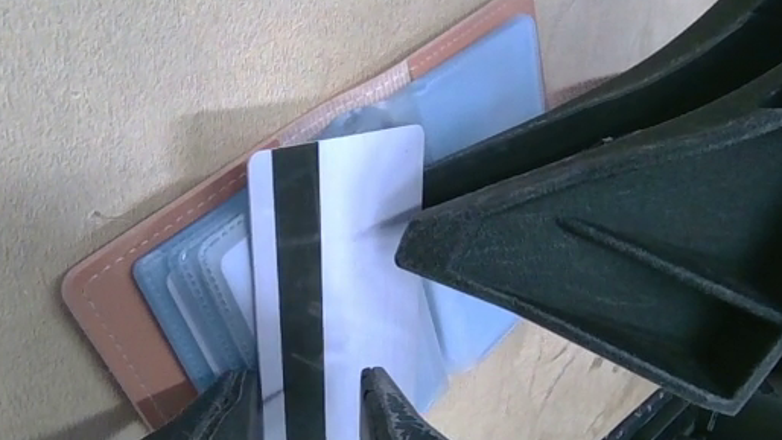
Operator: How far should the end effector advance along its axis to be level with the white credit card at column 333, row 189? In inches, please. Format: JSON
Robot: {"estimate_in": 1.3}
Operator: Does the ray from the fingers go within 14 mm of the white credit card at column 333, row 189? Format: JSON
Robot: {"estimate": false}
